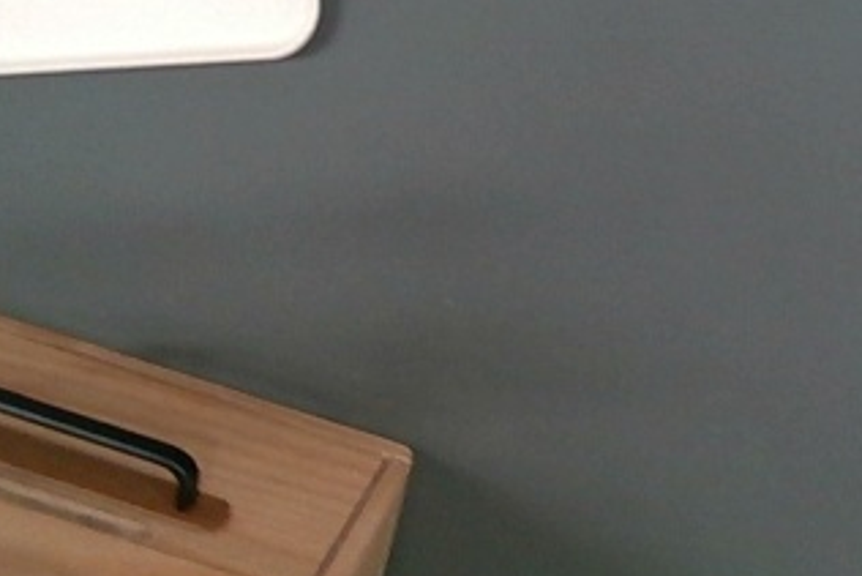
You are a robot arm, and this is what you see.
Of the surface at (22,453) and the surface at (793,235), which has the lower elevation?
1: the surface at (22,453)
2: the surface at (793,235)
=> 2
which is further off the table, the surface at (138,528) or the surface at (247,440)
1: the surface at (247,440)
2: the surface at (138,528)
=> 2
